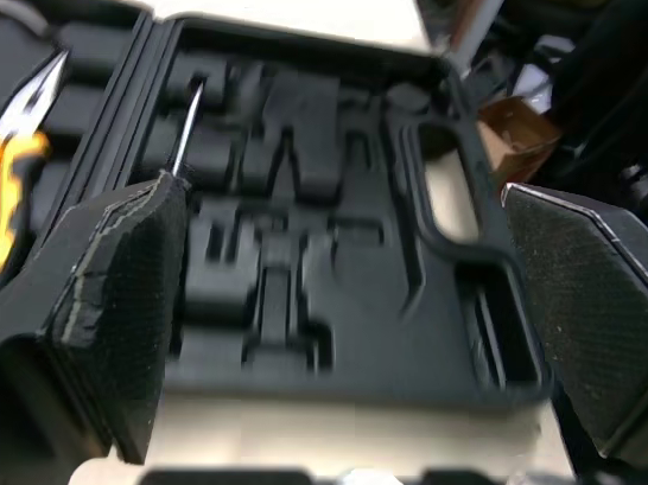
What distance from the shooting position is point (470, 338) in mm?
212

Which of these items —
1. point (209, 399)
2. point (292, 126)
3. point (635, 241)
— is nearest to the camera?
point (635, 241)

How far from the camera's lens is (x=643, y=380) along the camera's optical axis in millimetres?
63

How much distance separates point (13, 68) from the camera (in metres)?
0.233

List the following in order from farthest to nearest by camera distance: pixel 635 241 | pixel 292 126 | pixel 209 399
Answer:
pixel 292 126
pixel 209 399
pixel 635 241

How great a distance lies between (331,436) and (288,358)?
3.3 centimetres

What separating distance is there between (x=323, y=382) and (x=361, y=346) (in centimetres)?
2.2

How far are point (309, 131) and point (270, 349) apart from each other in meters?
0.130

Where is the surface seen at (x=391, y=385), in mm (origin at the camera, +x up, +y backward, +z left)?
(-54, -179, -25)

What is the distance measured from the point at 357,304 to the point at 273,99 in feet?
0.451

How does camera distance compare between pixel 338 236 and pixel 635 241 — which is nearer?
pixel 635 241

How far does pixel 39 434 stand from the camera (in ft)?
0.192

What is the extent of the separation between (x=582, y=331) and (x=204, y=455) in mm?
138

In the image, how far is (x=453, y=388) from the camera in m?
0.181

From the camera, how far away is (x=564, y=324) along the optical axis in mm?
80

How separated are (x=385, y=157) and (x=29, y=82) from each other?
7.63 inches

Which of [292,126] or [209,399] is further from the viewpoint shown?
[292,126]

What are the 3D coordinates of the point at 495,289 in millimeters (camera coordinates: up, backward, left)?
(-22, -220, -80)

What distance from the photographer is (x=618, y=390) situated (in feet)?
0.222

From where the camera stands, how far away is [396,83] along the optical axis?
307 millimetres

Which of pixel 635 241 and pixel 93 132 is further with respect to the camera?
pixel 93 132

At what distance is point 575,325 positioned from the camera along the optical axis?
7.7 centimetres

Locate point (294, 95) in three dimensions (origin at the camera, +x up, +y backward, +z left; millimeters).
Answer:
(89, -278, 18)
